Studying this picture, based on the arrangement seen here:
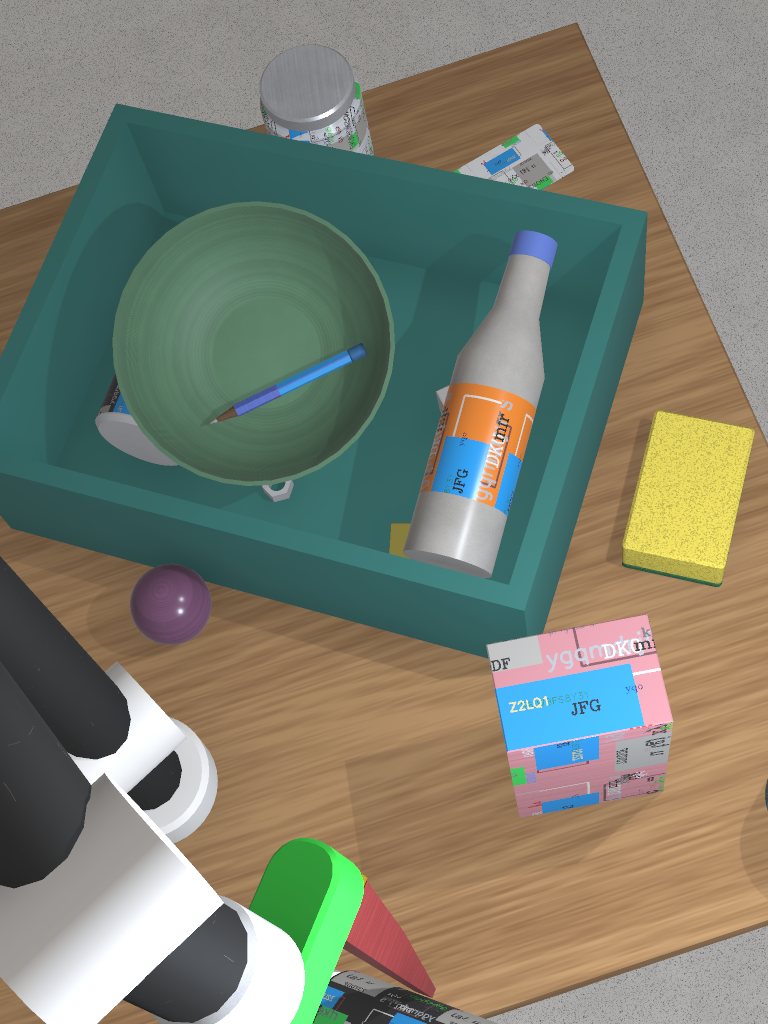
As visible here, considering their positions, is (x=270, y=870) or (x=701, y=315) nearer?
(x=270, y=870)

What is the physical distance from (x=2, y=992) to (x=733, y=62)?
72.75 inches

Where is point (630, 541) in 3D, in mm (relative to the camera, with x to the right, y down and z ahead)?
(167, 20, 1121)

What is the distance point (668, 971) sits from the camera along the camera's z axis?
76.81 inches

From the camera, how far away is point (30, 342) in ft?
3.771

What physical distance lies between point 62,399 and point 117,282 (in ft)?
0.351

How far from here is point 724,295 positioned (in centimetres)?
229.8

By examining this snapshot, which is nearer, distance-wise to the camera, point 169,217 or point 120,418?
point 120,418

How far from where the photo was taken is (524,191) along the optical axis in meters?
1.145

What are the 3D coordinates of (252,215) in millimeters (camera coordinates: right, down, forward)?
(-90, -203, 1133)

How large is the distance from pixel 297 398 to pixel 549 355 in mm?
193

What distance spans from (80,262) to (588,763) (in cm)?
51.7

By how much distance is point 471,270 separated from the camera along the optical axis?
124.6 centimetres

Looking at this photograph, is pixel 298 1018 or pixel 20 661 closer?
pixel 298 1018

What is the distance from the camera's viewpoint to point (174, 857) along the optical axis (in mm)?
572

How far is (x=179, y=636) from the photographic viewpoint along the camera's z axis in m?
1.136

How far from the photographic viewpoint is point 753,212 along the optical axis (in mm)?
2345
